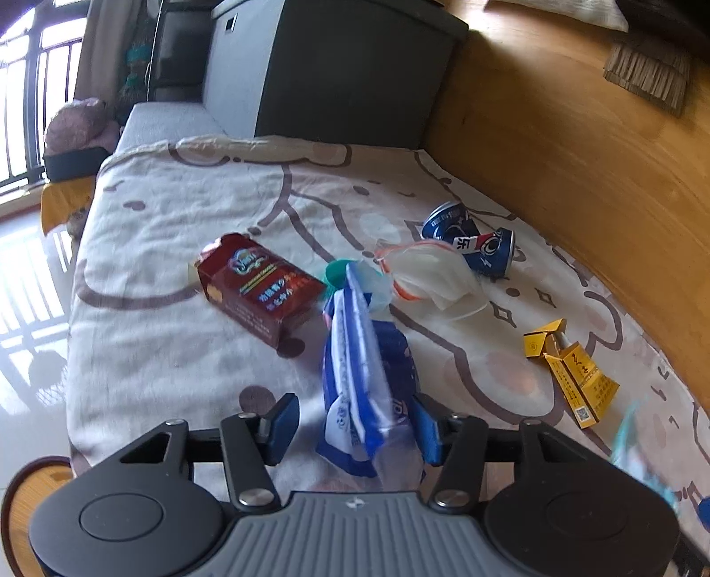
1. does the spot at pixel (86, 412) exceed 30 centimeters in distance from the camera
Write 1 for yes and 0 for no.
0
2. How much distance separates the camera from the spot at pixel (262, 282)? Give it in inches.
8.2 inches
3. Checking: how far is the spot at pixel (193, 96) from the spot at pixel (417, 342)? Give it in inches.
46.5 inches
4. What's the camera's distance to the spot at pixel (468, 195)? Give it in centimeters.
54.1 centimeters
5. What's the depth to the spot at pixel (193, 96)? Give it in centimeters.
85.3 centimeters
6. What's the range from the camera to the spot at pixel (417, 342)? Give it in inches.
9.5 inches
